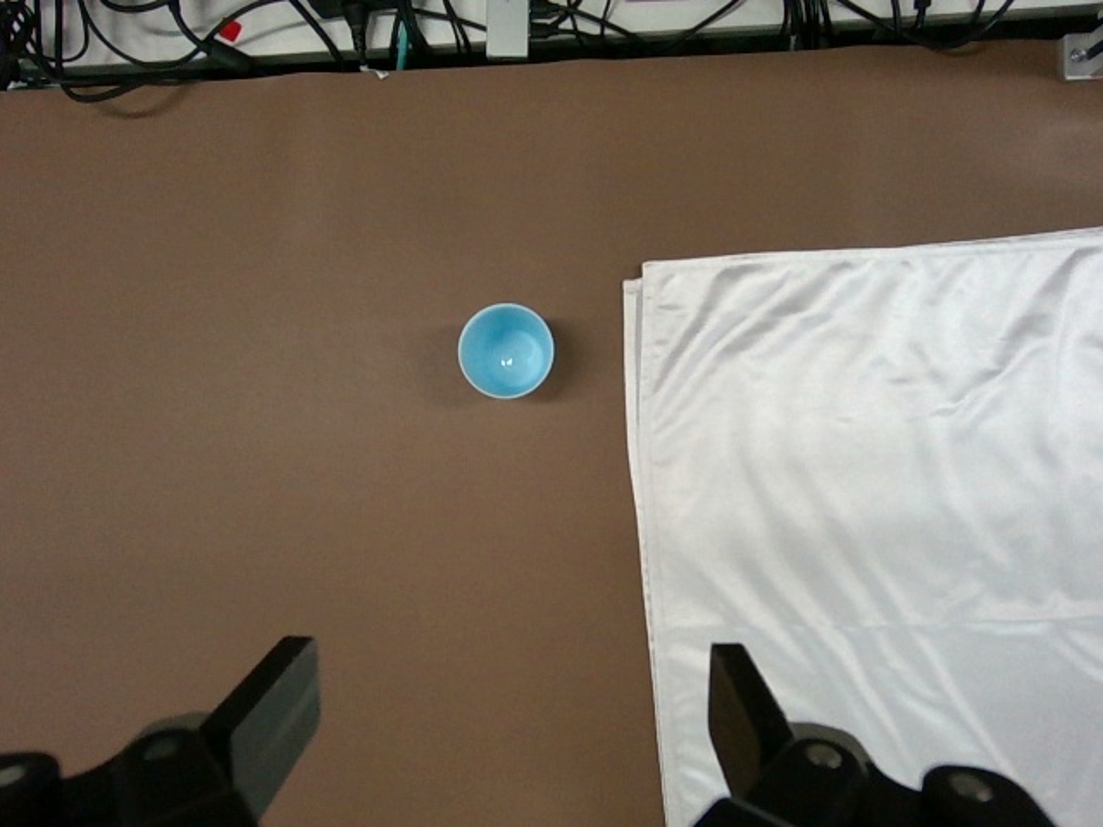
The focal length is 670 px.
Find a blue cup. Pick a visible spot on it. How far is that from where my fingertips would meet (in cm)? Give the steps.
Where the fingertips would meet: at (514, 673), depth ≈ 16.4 cm
Blue cup: at (507, 348), depth ≈ 61.2 cm
Forward = object depth − fingertip depth = 61.2 − 16.4 = 44.8 cm
Right of the fingertips ≈ -3.5 cm
Down from the fingertips ≈ -12.8 cm
Total distance = √(forward² + right² + down²) = √(44.8² + (-3.5)² + (-12.8)²) = 46.7 cm
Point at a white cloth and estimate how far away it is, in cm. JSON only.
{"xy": [867, 426], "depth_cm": 60.7}
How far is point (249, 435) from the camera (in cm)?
62.6
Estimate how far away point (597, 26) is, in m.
0.62
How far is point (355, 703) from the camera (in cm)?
62.3
